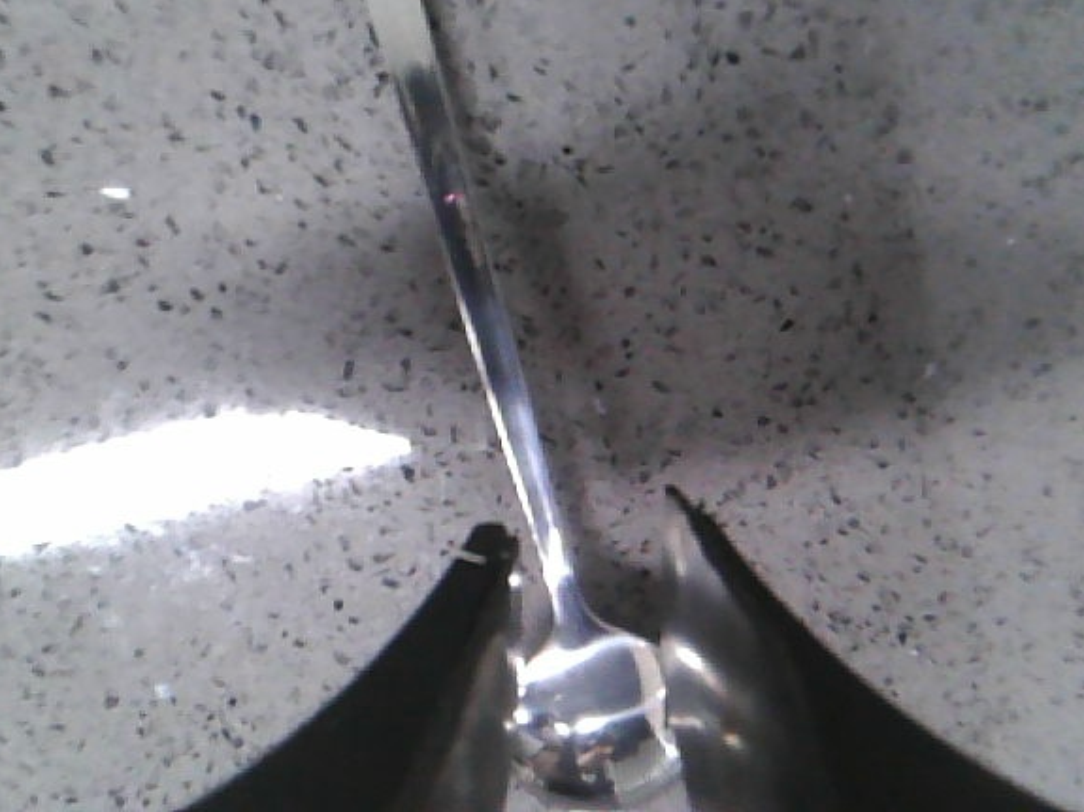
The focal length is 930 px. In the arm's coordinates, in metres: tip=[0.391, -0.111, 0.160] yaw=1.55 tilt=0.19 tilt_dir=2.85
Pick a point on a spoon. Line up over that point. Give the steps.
Spoon: at (594, 747)
Spot straight below the gripper: (585, 469)
Error right in the picture ~ 0.000 m
Error up in the picture ~ -0.055 m
Picture right, in the arm's axes = (cos(yaw), sin(yaw)) = (cos(1.55), sin(1.55)) = (0.021, 1.000)
Picture up, in the arm's axes = (-sin(yaw), cos(yaw)) = (-1.000, 0.021)
Move = error right * picture right + error up * picture up = 0.000 * (0.021, 1.000) + (-0.055) * (-1.000, 0.021) = (0.055, -0.001) m
Goal = tip + move = (0.391, -0.111) + (0.055, -0.001) = (0.446, -0.112) m
Distance to move = sqrt(0.055**2 + (-0.001)**2) = 0.055 m
Already lined up (within 0.02 m)? 0.055 >= 0.02, so no
